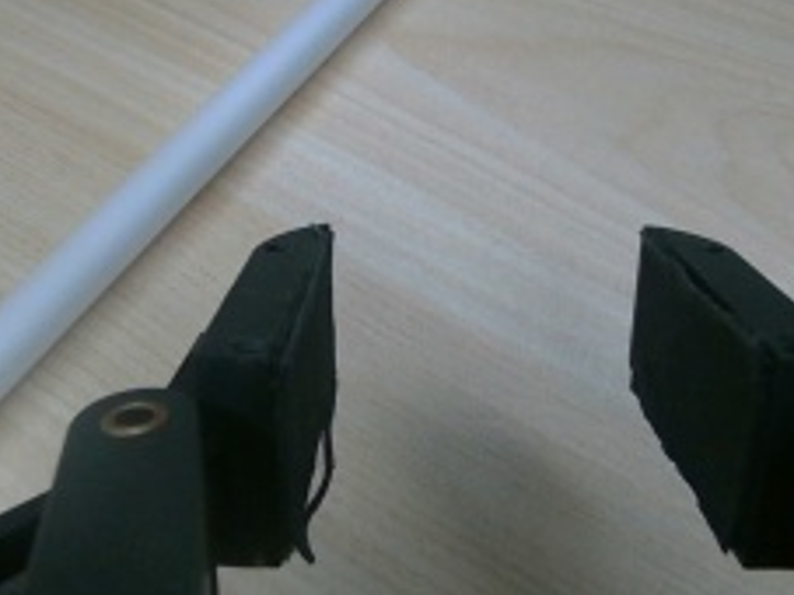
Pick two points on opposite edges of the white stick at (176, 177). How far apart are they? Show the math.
Actual size ~ 1.1 cm
Edge pixels: (154, 156), (194, 195)
Size in the image = sqrt((194 - 154)**2 + (195 - 156)**2) = 56 px
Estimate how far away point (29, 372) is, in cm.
13.5
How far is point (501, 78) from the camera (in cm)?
16.8
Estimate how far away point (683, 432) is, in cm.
8.3
